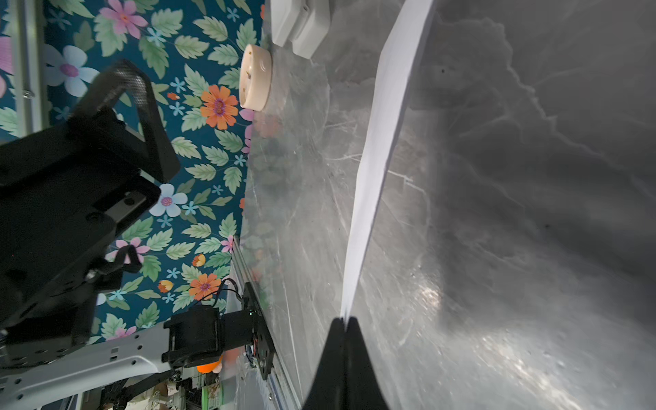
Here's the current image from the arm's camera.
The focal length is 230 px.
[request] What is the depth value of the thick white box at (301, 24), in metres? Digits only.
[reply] 0.299
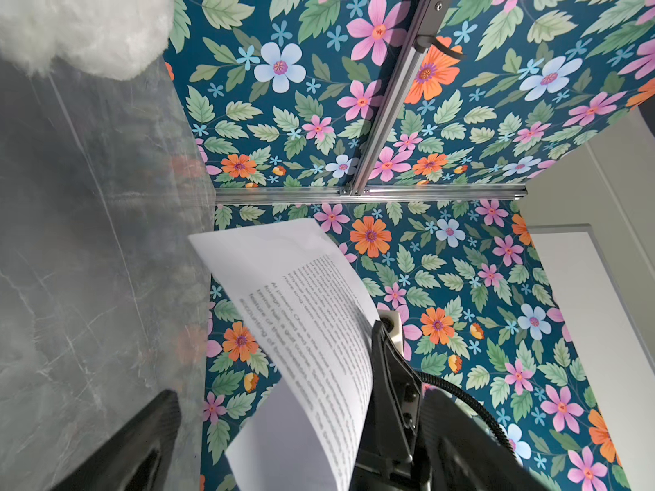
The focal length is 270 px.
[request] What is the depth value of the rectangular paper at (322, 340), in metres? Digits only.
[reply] 0.144
